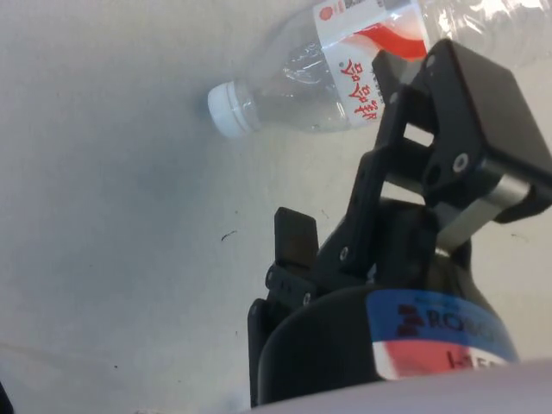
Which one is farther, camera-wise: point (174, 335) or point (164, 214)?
point (174, 335)
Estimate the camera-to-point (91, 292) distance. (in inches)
17.8
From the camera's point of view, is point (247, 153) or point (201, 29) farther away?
point (247, 153)
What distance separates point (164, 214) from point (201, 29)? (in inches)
5.7
